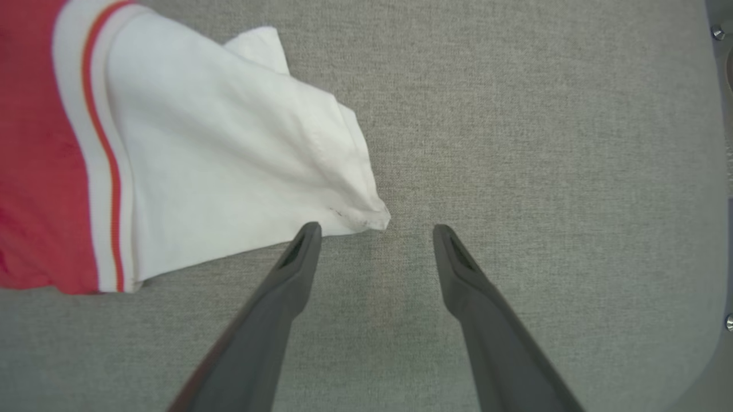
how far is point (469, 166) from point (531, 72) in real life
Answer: roughly 0.062 metres
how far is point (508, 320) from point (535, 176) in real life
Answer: roughly 0.103 metres
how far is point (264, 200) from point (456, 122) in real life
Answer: roughly 0.099 metres
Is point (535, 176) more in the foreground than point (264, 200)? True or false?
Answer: false
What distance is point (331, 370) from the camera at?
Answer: roughly 0.137 metres
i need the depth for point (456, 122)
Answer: roughly 0.141 metres
